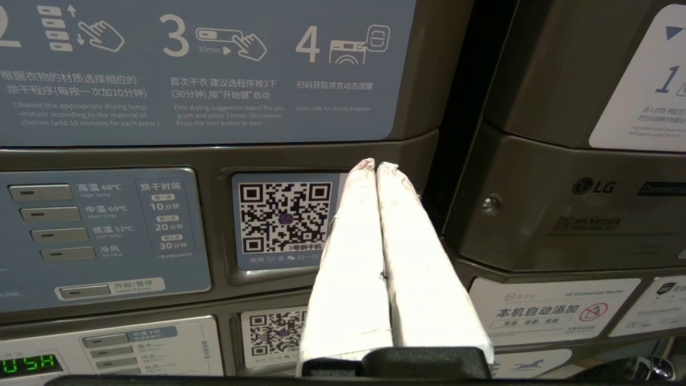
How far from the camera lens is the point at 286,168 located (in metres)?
0.224

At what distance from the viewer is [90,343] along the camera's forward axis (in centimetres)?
26.4

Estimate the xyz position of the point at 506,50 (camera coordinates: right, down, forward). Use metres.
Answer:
(0.121, -0.108, 0.259)

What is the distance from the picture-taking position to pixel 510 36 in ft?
0.833

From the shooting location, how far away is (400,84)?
0.697 ft

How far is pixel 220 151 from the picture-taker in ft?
0.671

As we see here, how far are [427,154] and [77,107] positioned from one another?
219 millimetres

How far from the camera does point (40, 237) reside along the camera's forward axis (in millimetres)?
205

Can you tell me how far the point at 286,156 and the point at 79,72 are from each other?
0.110m

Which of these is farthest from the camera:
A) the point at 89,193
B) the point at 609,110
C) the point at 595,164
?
the point at 595,164

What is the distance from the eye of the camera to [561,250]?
32.7 cm

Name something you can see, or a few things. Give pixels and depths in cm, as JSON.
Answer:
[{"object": "QR sticker", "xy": [284, 217], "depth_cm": 24.8}]

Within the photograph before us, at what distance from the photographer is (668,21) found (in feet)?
0.714

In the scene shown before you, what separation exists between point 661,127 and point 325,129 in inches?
10.03

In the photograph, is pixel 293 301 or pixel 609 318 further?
pixel 609 318

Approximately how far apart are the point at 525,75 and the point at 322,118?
0.156 meters

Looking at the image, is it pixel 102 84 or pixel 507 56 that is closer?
pixel 102 84

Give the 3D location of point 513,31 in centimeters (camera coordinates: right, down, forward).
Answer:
(12.2, -11.8, 25.1)
